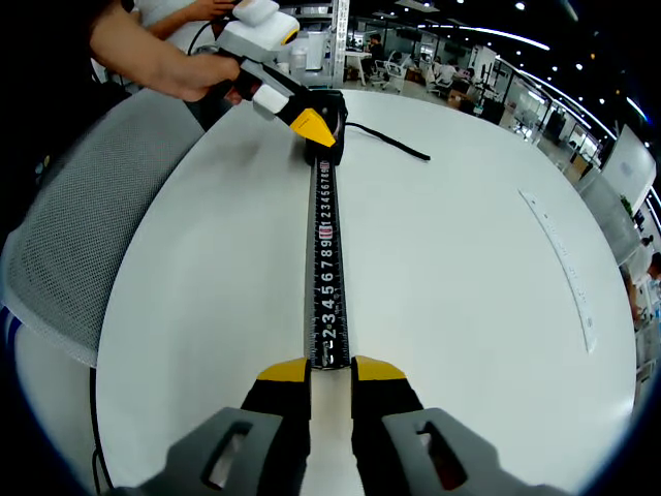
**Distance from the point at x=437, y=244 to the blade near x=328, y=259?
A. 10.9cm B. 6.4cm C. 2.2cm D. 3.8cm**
A. 10.9cm

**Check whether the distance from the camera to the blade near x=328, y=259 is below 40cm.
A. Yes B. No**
A. Yes

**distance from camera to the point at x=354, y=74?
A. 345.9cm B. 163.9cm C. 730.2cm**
A. 345.9cm

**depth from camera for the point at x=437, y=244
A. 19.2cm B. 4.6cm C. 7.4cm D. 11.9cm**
A. 19.2cm

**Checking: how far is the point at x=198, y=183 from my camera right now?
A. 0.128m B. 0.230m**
B. 0.230m

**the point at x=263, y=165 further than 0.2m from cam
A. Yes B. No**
A. Yes

